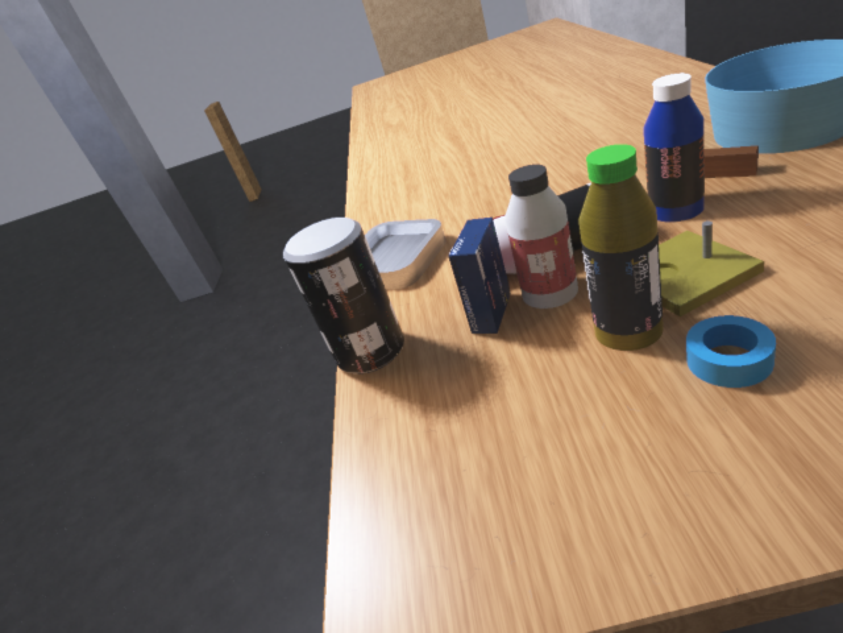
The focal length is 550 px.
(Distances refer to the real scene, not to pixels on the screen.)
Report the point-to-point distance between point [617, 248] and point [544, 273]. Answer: 0.101 meters.
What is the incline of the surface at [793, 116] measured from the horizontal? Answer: 82 degrees.
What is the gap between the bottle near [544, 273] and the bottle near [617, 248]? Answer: 0.039 meters.
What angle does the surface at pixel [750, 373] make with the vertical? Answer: 0 degrees.
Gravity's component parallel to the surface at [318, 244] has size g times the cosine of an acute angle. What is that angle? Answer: 89 degrees.
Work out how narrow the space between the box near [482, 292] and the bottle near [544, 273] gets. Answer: 0.011 meters.
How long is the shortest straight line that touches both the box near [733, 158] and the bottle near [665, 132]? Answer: 0.041 meters.
